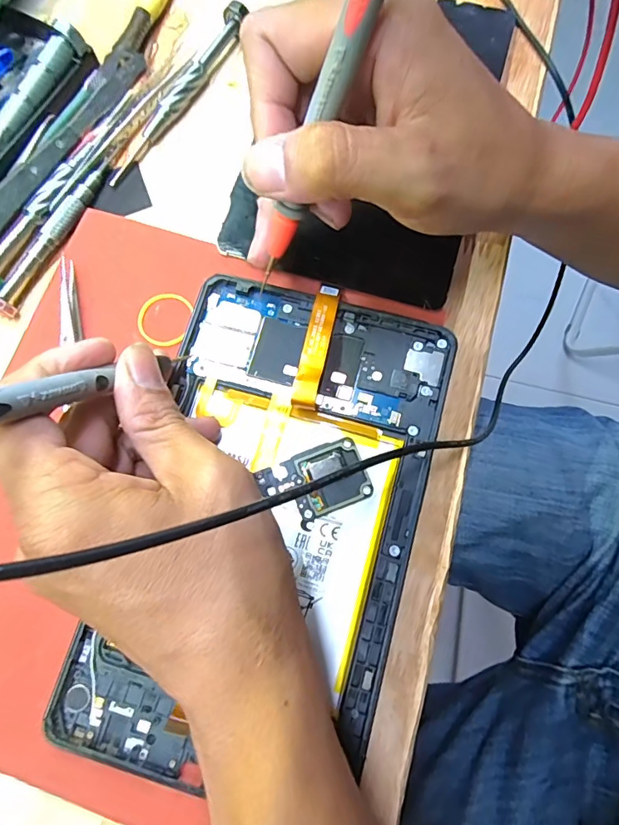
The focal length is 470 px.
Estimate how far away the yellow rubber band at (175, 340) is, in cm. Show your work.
Endpoints: (138, 313), (192, 313)
Actual size ≈ 2.6 cm
Size in the image = 192 - 138 = 54 px
Depth = focal length × actual size / size in the image = 470 × 2.6 / 54 = 22.6 cm
